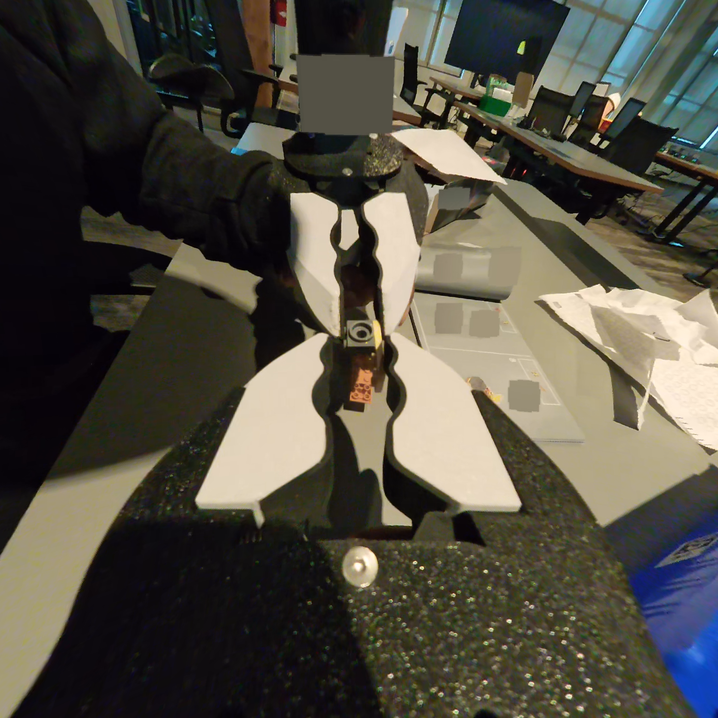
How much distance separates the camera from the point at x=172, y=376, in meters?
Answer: I'd estimate 0.215 m.
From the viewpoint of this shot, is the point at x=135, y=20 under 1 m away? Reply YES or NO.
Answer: NO
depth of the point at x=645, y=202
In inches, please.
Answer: 190.2 in, roughly.
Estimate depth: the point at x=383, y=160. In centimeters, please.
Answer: 18.2 cm or so.
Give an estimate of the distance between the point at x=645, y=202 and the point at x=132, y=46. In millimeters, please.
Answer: Best guess: 7070 mm.
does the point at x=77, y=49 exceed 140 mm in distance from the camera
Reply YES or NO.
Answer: YES
